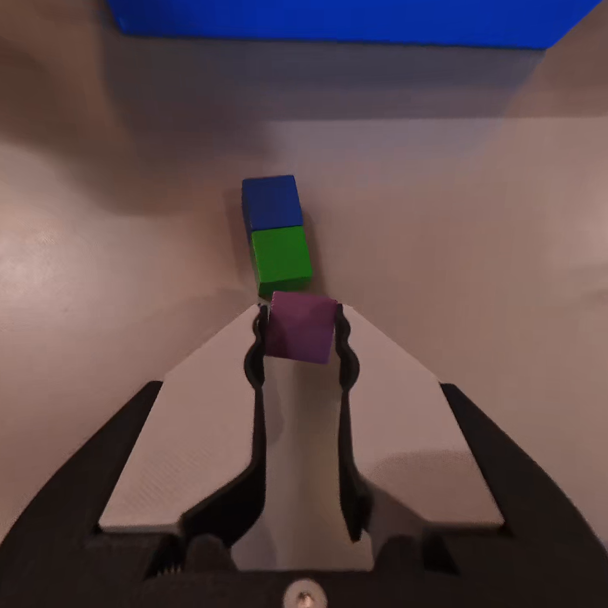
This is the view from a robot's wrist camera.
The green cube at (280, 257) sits 178 mm from the camera.
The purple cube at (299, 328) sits 141 mm from the camera.
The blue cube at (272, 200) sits 183 mm from the camera.
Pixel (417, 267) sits 217 mm from the camera.
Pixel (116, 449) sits 73 mm from the camera.
